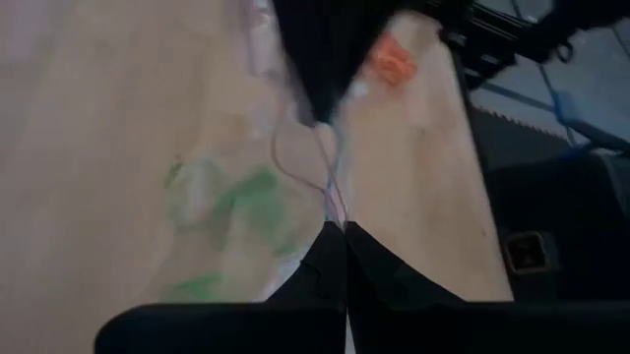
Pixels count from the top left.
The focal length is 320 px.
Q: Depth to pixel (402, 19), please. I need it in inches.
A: The depth is 20.5 in.
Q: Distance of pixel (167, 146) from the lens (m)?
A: Looks like 0.286 m.
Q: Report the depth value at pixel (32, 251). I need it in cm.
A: About 21.9 cm.
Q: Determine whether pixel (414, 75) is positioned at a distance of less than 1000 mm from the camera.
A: yes
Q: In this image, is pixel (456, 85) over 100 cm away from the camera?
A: no
